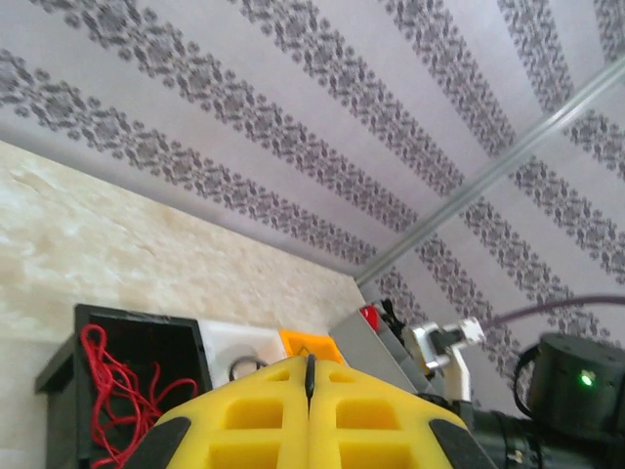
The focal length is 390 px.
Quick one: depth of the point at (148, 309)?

About 463 mm.

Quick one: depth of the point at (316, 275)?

About 869 mm.

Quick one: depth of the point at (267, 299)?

About 663 mm.

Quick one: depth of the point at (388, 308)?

About 798 mm.

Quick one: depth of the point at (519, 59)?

About 687 mm.

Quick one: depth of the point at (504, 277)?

About 807 mm.

